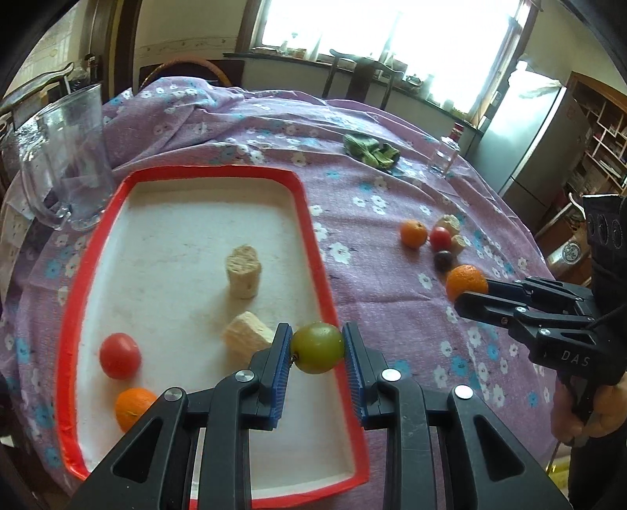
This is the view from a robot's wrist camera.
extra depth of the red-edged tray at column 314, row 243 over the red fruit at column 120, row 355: 10.1 centimetres
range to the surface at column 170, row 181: 23.1 centimetres
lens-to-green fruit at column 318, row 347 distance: 10.6 centimetres
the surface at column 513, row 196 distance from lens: 114.2 centimetres
